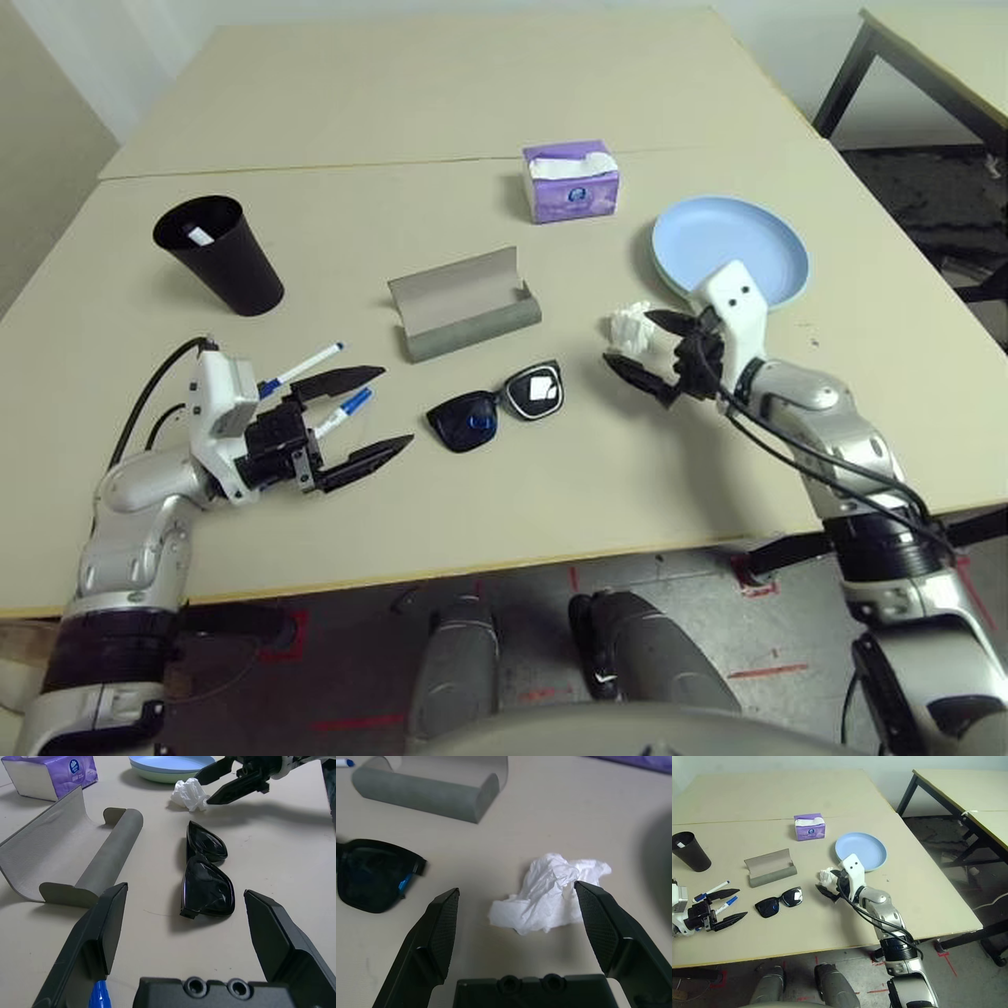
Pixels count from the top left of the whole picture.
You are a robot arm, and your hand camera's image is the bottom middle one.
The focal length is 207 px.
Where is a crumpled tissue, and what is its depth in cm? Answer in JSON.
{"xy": [546, 894], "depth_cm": 14.2}
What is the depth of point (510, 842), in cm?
19.2
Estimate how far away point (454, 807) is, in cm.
19.7
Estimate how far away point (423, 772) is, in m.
0.251
